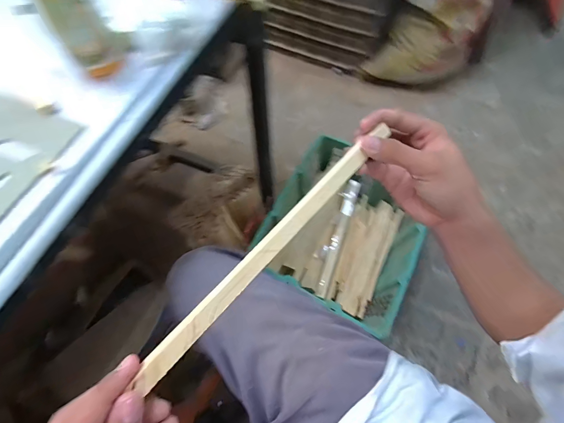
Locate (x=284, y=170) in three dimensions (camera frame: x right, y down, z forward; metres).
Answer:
(0.011, -0.167, 1.231)

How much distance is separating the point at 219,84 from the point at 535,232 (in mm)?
1330

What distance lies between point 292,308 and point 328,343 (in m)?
0.062

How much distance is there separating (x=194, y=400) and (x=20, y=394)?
43.1 cm

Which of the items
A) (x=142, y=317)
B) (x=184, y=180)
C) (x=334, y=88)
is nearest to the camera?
(x=142, y=317)

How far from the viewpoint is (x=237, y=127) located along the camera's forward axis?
1388 mm

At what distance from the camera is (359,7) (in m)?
1.227

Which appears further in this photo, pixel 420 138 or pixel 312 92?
pixel 312 92

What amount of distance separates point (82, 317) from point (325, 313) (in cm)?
54.8

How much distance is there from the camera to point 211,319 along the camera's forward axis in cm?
19.7

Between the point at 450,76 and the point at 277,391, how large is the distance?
5.020 ft

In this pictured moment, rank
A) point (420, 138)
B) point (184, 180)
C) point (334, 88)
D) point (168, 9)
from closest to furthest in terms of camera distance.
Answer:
point (420, 138) < point (168, 9) < point (184, 180) < point (334, 88)

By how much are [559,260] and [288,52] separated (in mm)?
1336

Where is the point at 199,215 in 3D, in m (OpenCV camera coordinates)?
(-0.202, 0.010, 0.743)

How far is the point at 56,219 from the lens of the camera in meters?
0.261

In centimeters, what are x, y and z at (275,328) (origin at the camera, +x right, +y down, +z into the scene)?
(-0.8, 14.8, 38.2)

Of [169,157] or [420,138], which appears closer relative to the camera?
[420,138]

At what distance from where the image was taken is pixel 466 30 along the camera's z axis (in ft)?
3.967

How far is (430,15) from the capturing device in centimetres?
115.7

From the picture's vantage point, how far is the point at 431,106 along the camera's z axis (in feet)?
4.109

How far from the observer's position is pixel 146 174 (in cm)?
109.4

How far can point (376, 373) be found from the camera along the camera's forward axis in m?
0.380
